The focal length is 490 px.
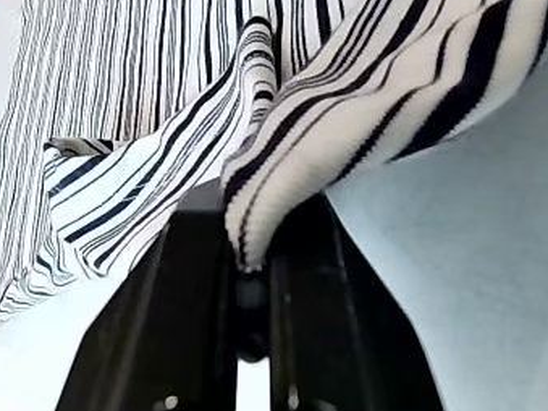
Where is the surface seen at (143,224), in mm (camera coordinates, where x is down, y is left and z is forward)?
(6, 44, 165)

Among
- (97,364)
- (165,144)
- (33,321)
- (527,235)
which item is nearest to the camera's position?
(97,364)

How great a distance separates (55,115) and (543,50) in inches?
12.12

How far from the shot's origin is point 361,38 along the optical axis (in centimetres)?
9.5

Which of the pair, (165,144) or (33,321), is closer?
(165,144)

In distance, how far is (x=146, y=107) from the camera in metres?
0.202

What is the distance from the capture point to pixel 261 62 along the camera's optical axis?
12.9cm

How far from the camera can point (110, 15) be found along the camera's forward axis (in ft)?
0.877

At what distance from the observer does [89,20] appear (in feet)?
0.986

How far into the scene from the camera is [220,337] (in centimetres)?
6.2

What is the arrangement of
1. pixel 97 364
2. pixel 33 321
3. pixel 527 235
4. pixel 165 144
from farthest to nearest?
pixel 33 321
pixel 165 144
pixel 527 235
pixel 97 364

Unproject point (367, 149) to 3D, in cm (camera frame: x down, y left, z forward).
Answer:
(-0.8, -1.4, 7.2)

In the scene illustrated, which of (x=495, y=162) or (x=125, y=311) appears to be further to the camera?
(x=495, y=162)

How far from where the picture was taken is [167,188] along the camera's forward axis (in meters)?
0.157

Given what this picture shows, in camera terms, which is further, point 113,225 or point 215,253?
point 113,225

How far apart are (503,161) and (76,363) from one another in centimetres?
7.9

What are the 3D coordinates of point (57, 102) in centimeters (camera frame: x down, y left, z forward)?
(-6.9, 14.4, 32.0)

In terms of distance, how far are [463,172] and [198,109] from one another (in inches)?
3.52

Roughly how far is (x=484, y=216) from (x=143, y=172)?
4.49 inches

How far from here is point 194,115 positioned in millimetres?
157

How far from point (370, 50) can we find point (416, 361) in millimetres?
57

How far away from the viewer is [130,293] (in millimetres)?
65
